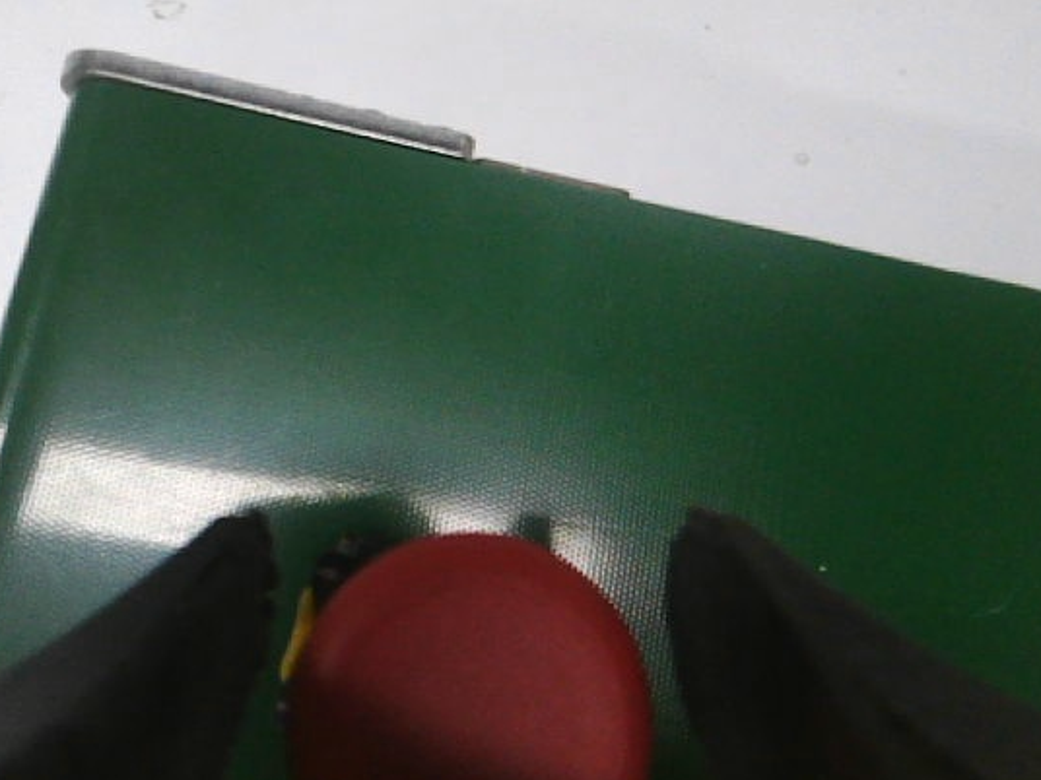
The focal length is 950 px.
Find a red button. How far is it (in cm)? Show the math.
Position in the image: (469, 693)
Opposite edges: (290, 700), (647, 700)
Size in the image = 647 - 290 = 357 px
Real size ≈ 3.8 cm
Distance = focal length × real size / size in the image = 950 × 3.8 / 357 = 10.1 cm
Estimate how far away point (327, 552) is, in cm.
17.0
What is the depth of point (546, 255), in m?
0.186
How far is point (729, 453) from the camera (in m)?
0.183
